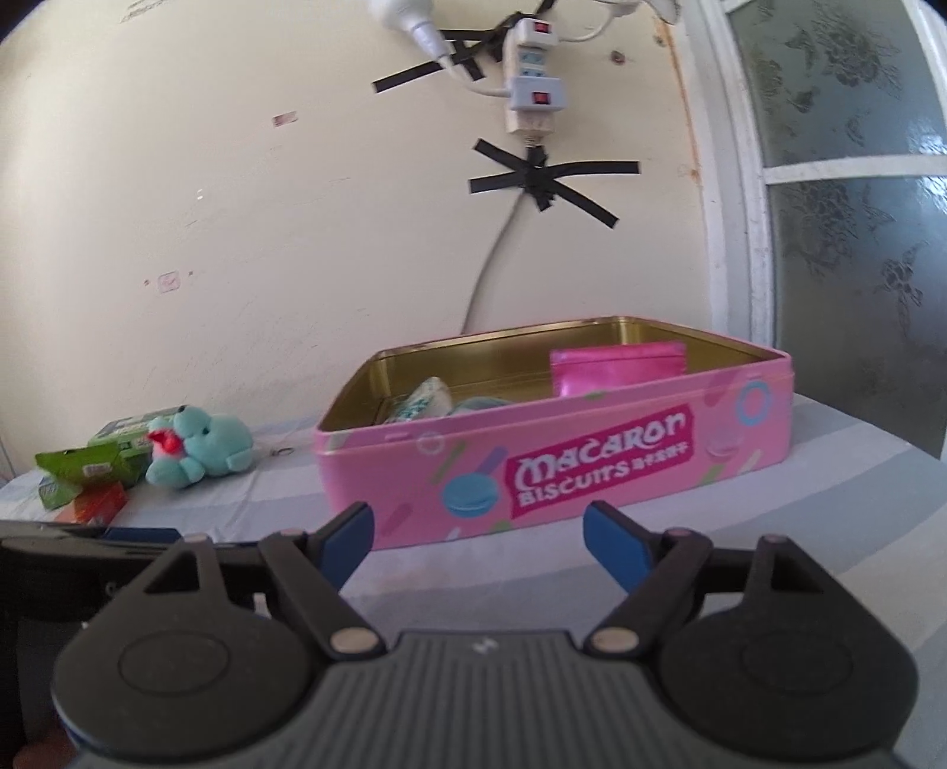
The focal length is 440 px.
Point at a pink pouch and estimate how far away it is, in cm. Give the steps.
Position in the image: (615, 367)
Endpoints: (551, 374), (686, 361)
Apparent span = √((686 − 551)² + (374 − 361)²) = 136 px
Physical span ≈ 9.8 cm
Distance from the camera = focal length × physical span ÷ apparent span = 440 × 9.8 ÷ 136 = 31.7 cm
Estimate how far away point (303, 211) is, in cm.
45.7
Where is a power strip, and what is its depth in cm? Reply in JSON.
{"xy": [532, 77], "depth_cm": 38.9}
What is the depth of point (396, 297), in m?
0.509
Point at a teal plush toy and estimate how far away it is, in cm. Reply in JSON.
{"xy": [197, 446], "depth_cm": 32.7}
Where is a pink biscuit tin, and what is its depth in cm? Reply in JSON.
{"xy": [592, 455], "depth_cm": 22.8}
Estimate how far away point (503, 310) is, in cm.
53.4
